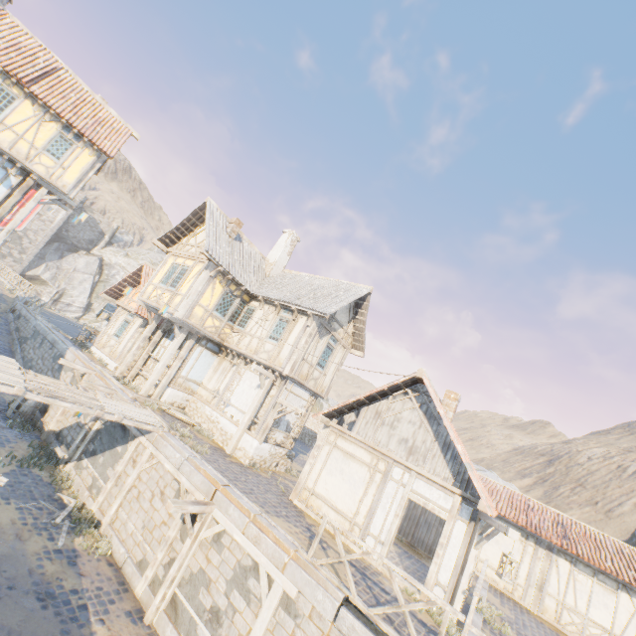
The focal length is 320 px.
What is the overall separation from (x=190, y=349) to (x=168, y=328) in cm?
228

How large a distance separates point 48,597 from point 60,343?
14185 mm

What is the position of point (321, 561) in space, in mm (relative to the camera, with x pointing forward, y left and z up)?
(7234, -79, -5550)

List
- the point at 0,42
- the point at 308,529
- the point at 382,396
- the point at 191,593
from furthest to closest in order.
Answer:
the point at 0,42 → the point at 382,396 → the point at 308,529 → the point at 191,593

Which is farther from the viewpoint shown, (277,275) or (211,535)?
(277,275)

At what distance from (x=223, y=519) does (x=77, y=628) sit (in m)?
3.47

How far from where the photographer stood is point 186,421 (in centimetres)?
1456

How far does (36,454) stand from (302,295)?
41.9 feet

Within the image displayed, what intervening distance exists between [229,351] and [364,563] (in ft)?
35.2

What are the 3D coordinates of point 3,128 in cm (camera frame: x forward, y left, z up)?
(1466, 1450, 873)

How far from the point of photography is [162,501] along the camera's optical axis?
9.83 metres

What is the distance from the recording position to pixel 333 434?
1211 cm

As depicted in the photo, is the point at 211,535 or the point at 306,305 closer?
the point at 211,535

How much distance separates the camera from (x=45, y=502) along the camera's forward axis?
1024cm

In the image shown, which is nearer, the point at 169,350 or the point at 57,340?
the point at 169,350

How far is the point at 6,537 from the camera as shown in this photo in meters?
8.30

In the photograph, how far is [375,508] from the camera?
10297 mm

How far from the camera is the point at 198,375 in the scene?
54.2 ft

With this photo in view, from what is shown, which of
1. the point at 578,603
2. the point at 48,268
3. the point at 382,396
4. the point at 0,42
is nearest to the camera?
the point at 382,396

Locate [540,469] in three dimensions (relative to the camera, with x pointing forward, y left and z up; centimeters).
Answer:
(5897, -4119, -2810)

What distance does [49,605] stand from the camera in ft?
23.5

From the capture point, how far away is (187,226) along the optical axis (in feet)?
55.2

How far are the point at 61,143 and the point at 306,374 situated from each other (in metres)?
17.0
